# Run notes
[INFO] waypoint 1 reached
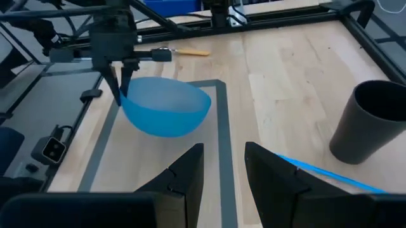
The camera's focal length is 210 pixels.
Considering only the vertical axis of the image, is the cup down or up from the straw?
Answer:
up
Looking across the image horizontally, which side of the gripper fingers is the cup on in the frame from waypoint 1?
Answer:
right
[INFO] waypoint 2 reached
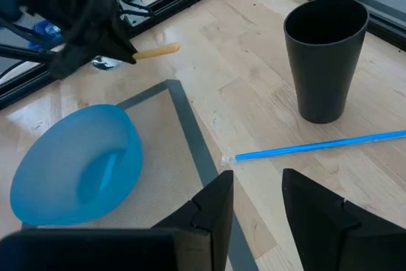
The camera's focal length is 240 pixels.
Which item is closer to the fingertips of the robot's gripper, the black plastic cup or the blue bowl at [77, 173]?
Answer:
the black plastic cup
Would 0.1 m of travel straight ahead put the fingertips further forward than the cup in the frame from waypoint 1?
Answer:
no
